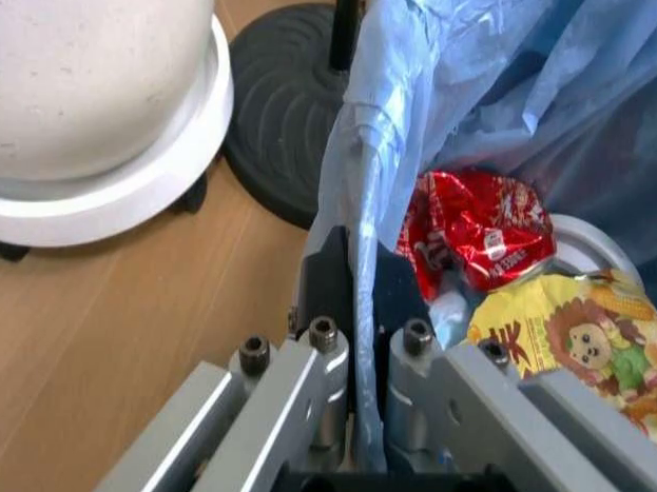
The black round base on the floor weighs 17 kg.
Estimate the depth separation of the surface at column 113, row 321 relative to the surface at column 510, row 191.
In this image, the surface at column 113, row 321 is behind the surface at column 510, row 191 by roughly 202 millimetres.
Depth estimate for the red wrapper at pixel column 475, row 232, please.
From the lens, the red wrapper at pixel column 475, row 232 is about 202 millimetres away.
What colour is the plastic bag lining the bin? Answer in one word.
Blue
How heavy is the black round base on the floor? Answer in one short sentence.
It weighs 17 kg.
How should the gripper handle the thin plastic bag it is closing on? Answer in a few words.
Grip gently, avoid tearing it.
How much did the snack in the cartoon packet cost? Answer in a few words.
Can't tell from the photo.
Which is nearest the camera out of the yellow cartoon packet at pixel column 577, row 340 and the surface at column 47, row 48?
Depth-wise, of the yellow cartoon packet at pixel column 577, row 340 and the surface at column 47, row 48, the nearer is the yellow cartoon packet at pixel column 577, row 340.
